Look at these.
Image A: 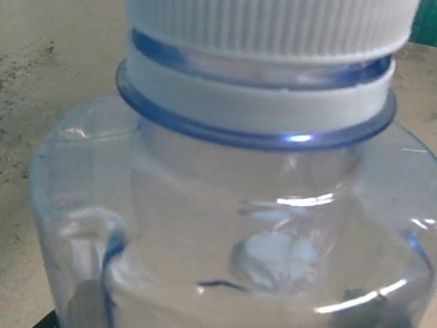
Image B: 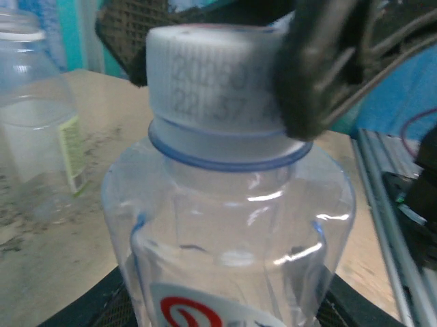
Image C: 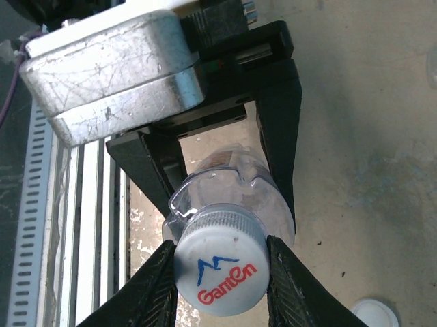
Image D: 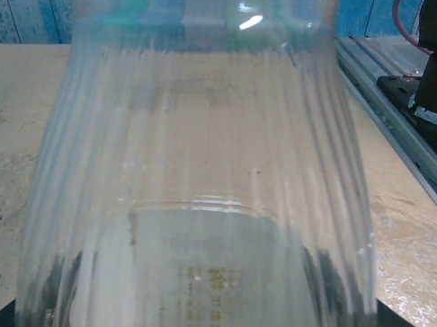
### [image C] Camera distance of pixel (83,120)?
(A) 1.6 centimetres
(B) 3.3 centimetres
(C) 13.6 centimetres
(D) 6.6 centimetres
(D) 6.6 centimetres

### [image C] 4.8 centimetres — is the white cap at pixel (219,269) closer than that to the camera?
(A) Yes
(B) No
(B) No

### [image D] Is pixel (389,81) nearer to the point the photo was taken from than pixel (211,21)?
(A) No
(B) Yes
(A) No

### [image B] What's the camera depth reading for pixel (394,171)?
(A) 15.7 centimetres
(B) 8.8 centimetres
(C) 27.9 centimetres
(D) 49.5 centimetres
(D) 49.5 centimetres

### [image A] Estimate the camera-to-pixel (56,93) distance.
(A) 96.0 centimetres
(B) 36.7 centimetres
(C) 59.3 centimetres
(B) 36.7 centimetres

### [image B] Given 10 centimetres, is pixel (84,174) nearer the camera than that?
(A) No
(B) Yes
(A) No

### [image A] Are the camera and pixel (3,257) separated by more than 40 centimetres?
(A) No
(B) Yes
(A) No

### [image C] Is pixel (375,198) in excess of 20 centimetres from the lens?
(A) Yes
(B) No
(A) Yes

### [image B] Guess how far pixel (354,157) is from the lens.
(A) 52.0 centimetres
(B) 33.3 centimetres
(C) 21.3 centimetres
(A) 52.0 centimetres

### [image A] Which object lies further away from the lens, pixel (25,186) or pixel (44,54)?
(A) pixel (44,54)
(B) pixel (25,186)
(A) pixel (44,54)

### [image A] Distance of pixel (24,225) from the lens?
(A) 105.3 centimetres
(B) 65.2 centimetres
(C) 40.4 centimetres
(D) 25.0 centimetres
(D) 25.0 centimetres

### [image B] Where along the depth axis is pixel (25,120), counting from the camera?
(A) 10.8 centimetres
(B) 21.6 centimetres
(B) 21.6 centimetres

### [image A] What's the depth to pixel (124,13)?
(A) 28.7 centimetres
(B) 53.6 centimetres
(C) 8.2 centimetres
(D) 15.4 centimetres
(B) 53.6 centimetres

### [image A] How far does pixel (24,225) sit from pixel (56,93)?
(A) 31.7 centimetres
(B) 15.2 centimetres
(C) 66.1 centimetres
(B) 15.2 centimetres

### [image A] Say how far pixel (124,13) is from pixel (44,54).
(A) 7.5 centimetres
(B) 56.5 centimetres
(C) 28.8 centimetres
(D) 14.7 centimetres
(D) 14.7 centimetres

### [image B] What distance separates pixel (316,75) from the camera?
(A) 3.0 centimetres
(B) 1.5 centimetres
(A) 3.0 centimetres

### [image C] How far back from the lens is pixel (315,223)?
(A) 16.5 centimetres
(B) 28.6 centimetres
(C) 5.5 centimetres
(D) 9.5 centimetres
(B) 28.6 centimetres

